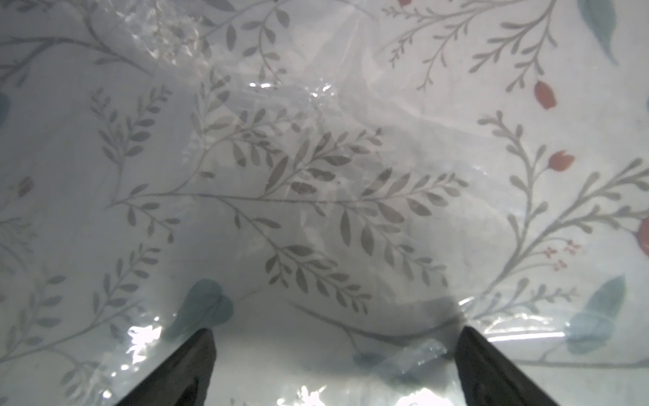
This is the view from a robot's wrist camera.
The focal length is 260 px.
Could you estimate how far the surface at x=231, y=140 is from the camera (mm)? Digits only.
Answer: 105
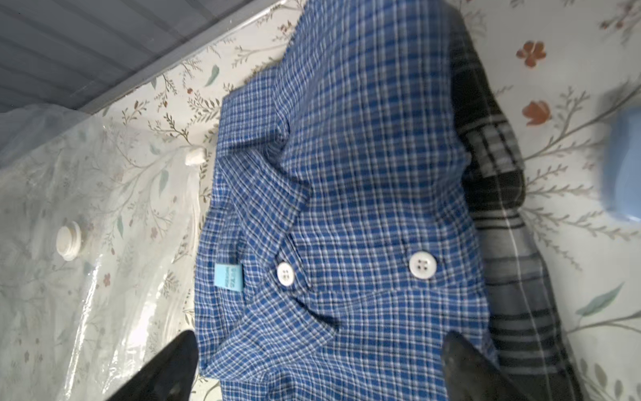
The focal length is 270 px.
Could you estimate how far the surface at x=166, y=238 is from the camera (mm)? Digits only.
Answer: 330
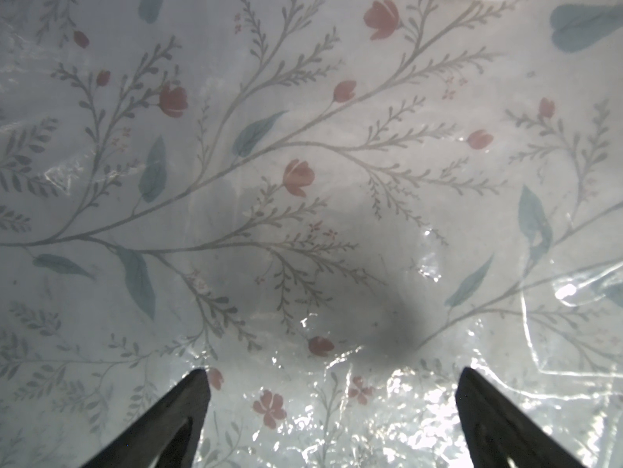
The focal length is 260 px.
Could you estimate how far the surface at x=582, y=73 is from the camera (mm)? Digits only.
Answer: 96
